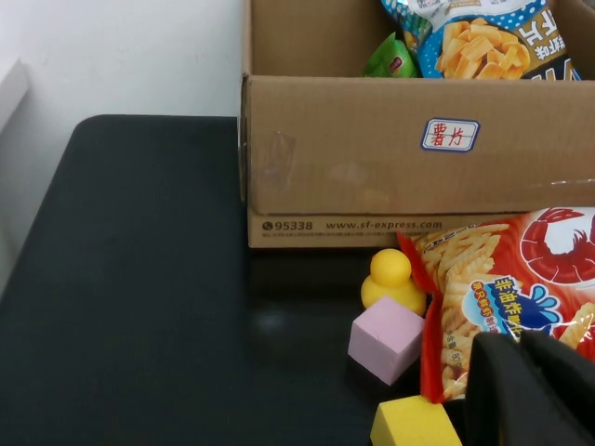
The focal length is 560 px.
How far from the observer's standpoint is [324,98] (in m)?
0.367

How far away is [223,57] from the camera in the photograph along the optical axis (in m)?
0.586

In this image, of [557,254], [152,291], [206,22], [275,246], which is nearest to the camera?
[557,254]

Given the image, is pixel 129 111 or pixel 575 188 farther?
pixel 129 111

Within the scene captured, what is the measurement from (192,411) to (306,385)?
0.238 ft

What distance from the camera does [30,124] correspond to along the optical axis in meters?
0.611

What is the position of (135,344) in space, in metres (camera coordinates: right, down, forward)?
(-0.107, 0.077, 0.382)

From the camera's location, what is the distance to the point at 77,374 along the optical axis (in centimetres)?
36.2

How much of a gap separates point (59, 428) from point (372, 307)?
0.204 m

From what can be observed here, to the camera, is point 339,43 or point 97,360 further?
point 339,43

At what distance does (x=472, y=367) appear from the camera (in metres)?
0.112

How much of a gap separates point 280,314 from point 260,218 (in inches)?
2.98

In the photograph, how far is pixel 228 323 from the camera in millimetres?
399

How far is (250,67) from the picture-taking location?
395 millimetres

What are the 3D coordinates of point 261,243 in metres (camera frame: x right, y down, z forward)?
(-0.026, 0.011, 0.451)

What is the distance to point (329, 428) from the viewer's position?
33.9cm

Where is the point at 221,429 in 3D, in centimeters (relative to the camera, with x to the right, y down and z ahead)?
(-4.3, 11.9, 33.6)

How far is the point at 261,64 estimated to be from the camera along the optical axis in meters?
0.571

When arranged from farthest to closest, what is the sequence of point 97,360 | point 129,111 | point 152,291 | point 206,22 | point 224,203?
point 129,111
point 206,22
point 224,203
point 152,291
point 97,360

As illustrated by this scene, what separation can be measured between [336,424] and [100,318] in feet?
0.592

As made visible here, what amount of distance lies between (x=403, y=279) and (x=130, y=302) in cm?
19.7

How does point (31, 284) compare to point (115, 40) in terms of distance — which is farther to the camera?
point (115, 40)

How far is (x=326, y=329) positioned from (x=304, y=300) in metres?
0.032
